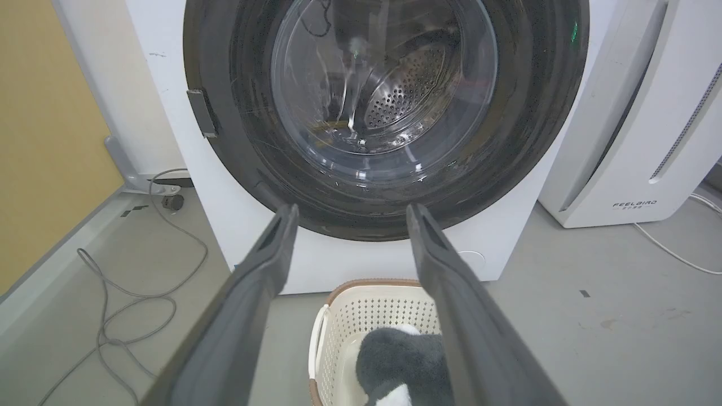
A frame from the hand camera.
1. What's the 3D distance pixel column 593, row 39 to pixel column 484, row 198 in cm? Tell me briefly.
About 26 centimetres.
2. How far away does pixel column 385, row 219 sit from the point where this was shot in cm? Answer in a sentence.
The camera is 47 centimetres from pixel column 385, row 219.
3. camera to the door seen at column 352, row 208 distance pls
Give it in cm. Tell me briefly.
Maybe 46 centimetres.
